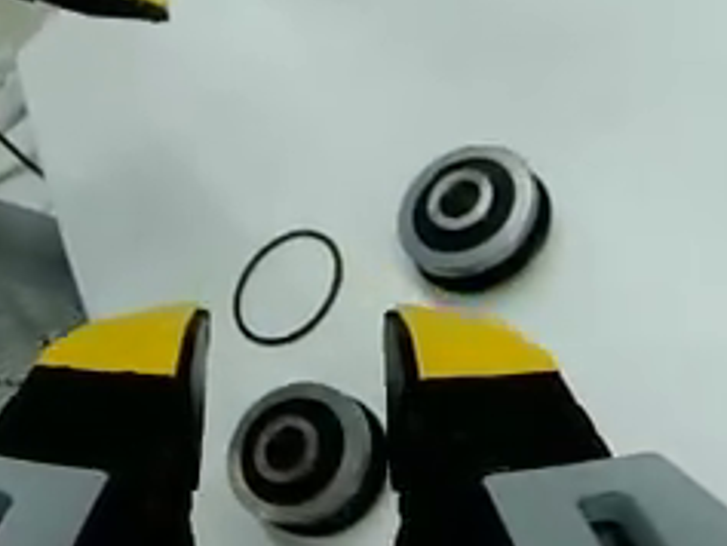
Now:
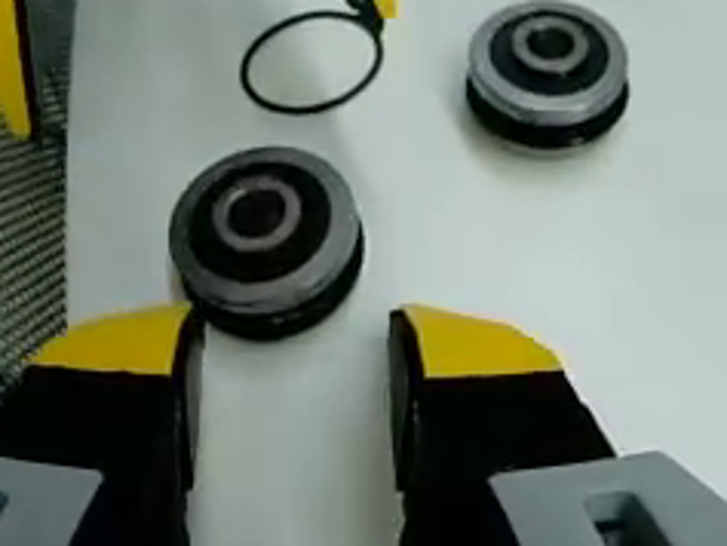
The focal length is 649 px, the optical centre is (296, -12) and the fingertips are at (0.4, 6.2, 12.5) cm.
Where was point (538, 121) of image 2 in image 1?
[477, 271]
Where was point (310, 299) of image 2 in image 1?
[348, 500]
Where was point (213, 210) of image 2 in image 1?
[253, 457]
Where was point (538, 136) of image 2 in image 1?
[484, 280]
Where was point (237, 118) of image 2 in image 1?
[246, 363]
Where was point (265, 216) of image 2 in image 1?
[292, 449]
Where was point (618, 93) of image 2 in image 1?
[538, 205]
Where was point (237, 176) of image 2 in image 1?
[261, 423]
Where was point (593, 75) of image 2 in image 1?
[507, 205]
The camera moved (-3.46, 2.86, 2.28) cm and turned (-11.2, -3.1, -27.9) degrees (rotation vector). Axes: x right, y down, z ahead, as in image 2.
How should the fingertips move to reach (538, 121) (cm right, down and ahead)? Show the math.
Match in image 1: (477, 271)
Lens distortion: too large to triangulate
Depth by eye ≈ 14.4 cm
Right of the camera ≈ 5.7 cm
Down from the camera ≈ 3.2 cm
Offset = (right, down, depth) − fingertips = (5.7, 3.2, 14.4) − (0.4, 6.2, 12.5) = (5.3, -3.0, 1.9) cm
Between the fingers? no
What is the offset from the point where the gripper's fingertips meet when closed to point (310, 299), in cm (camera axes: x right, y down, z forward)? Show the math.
Match in image 1: (348, 500)
Lens distortion: too large to triangulate
Depth by eye ≈ 11.9 cm
Right of the camera ≈ 0.3 cm
Down from the camera ≈ 6.2 cm
Offset = (right, down, depth) − fingertips = (0.3, 6.2, 11.9) − (0.4, 6.2, 12.5) = (-0.1, 0.0, -0.6) cm
Between the fingers? yes
